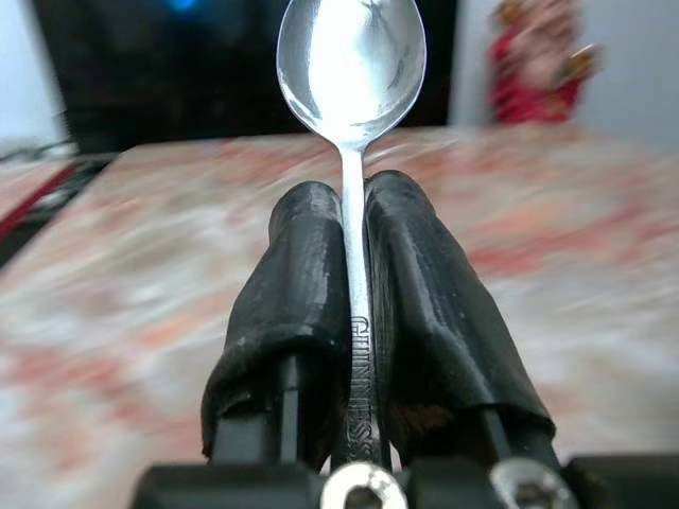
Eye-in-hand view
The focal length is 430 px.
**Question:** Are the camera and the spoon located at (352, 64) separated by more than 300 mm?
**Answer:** no

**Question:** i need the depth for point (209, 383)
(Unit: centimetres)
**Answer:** around 7.3 cm

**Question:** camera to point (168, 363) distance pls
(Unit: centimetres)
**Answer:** around 25.5 cm

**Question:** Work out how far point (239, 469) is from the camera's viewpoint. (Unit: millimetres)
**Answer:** around 59 mm

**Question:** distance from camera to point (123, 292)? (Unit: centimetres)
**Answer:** around 33.6 cm

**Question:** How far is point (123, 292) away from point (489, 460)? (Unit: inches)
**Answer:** around 13.1 in

